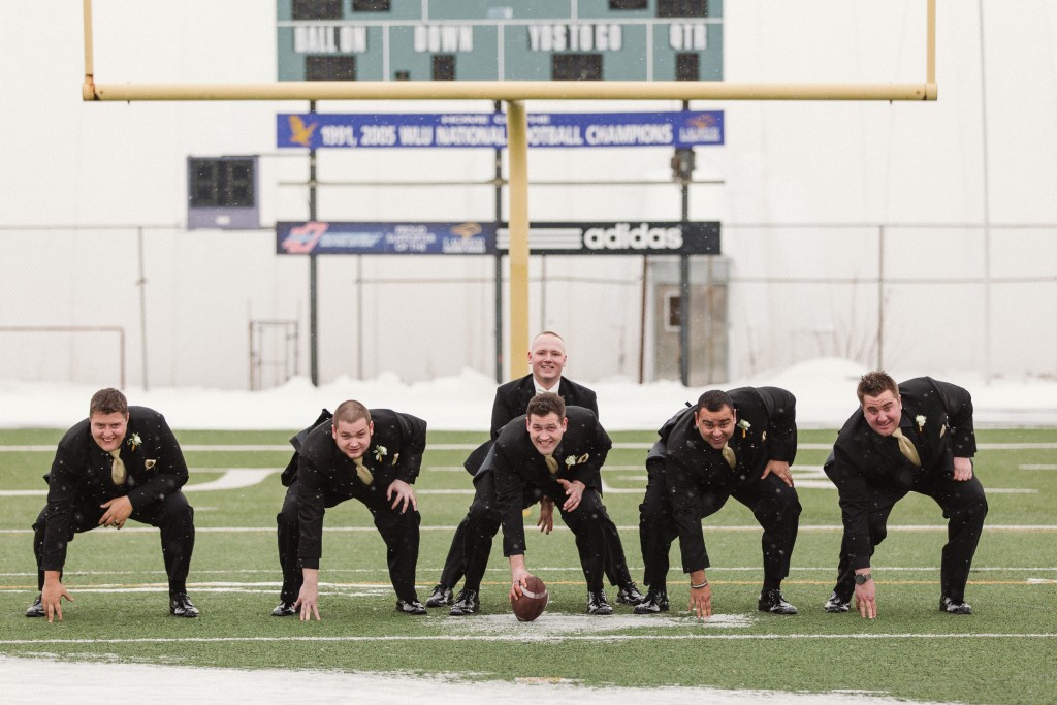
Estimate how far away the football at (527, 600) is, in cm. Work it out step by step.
Edge pixels: (544, 583), (516, 618)
Real size ≈ 17.8 cm
Size in pixels = √((544 - 516)² + (618 - 583)²) = 45 px
Focal length ≈ 3140 px
Depth = focal length · real size / size in pixels = 3140 · 17.8 / 45 = 1242.0 cm
